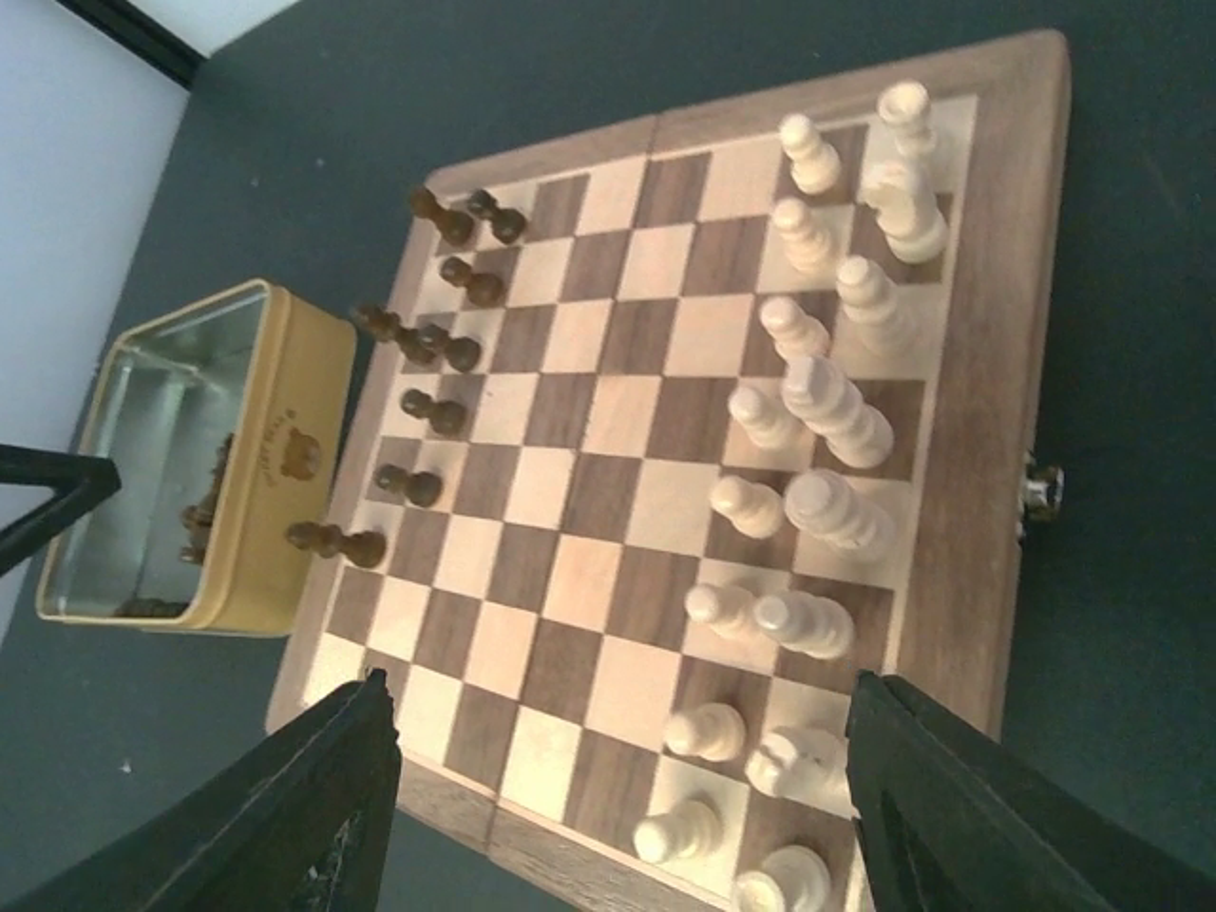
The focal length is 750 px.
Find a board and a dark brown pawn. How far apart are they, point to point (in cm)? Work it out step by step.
Board: at (529, 631), depth ≈ 26.6 cm
Dark brown pawn: at (483, 285), depth ≈ 32.2 cm
Offset across the image ≈ 13.9 cm
Depth offset = 32.2 - 26.6 = 5.6 cm
Total distance = √(offset across the image² + depth offset²) = √(13.9² + 5.6²) = 15.0 cm
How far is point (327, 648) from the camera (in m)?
0.326
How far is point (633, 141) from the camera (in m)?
0.307
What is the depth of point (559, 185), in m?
0.326
